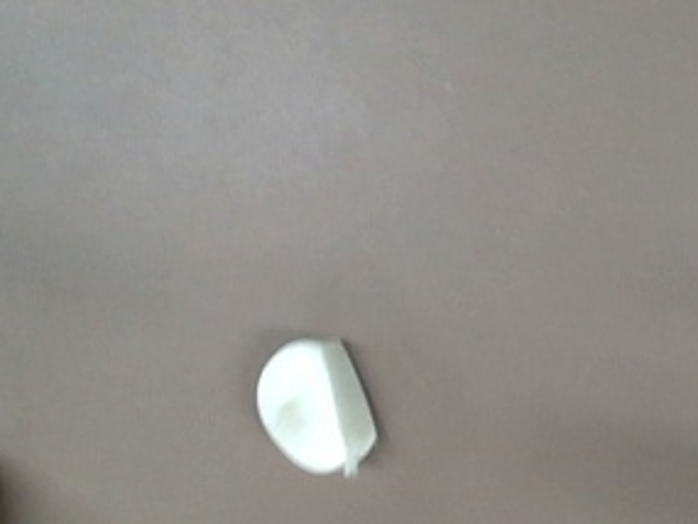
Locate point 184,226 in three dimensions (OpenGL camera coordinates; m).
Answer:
(-0.081, 0.017, -0.485)

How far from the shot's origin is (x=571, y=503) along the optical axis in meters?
0.455

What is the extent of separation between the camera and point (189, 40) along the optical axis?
18.80 inches

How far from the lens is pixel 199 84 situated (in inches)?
18.82

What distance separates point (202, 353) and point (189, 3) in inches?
6.82

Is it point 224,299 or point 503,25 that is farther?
point 224,299

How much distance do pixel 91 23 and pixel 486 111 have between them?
7.92 inches

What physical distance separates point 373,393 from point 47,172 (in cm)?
20.0

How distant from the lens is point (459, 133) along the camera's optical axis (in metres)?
0.454

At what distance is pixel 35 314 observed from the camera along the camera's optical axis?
505mm

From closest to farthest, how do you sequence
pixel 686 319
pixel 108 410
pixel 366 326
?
pixel 686 319
pixel 366 326
pixel 108 410

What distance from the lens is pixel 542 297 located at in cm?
45.2

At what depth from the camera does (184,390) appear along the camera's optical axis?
1.612ft

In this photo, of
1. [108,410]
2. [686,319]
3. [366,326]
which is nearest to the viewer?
[686,319]

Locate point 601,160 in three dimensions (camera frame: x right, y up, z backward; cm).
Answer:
(11.9, 4.8, -44.1)

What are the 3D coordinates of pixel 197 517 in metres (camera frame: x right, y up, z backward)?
(-0.078, -0.133, -0.495)

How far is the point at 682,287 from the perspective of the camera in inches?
17.24

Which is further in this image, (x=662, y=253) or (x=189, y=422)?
(x=189, y=422)

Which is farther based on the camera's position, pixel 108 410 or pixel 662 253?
pixel 108 410

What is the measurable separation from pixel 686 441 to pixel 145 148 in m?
0.303

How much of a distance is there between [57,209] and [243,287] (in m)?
0.105

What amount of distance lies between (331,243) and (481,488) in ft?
0.466

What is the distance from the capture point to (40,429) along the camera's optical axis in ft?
1.670
